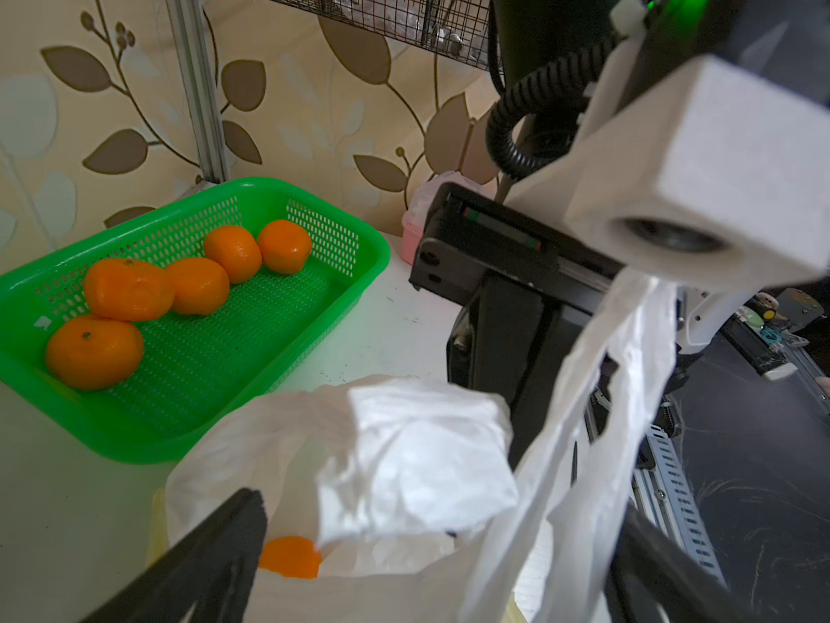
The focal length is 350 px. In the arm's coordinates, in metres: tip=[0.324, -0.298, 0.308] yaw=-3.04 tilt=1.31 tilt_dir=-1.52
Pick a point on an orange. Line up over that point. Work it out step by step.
Orange: at (94, 353)
Going straight down, the gripper lands: below the image
Gap right in the image: about -0.296 m
Gap up in the image: about 0.191 m
Image right, in the arm's axes = (cos(yaw), sin(yaw)) = (cos(-3.04), sin(-3.04)) = (-0.995, -0.101)
Image up, in the arm's axes = (-sin(yaw), cos(yaw)) = (0.101, -0.995)
Move = gap right * image right + gap up * image up = -0.296 * (-0.995, -0.101) + 0.191 * (0.101, -0.995) = (0.314, -0.160) m
Target = tip + move = (0.324, -0.298) + (0.314, -0.160) = (0.638, -0.458) m
Length of the move = sqrt(0.314^2 + (-0.160)^2) = 0.352 m
Already lined up (within 0.02 m)? 0.352 >= 0.02, so no
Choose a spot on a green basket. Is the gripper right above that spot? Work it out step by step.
Green basket: at (221, 357)
Going straight down, the gripper lands: below the image
Gap right in the image: about -0.208 m
Gap up in the image: about 0.241 m
Image right, in the arm's axes = (cos(yaw), sin(yaw)) = (cos(-3.04), sin(-3.04)) = (-0.995, -0.101)
Image up, in the arm's axes = (-sin(yaw), cos(yaw)) = (0.101, -0.995)
Move = gap right * image right + gap up * image up = -0.208 * (-0.995, -0.101) + 0.241 * (0.101, -0.995) = (0.231, -0.219) m
Target = tip + move = (0.324, -0.298) + (0.231, -0.219) = (0.555, -0.517) m
Length of the move = sqrt(0.231^2 + (-0.219)^2) = 0.318 m
Lined up (within 0.02 m)? 0.318 >= 0.02, so no
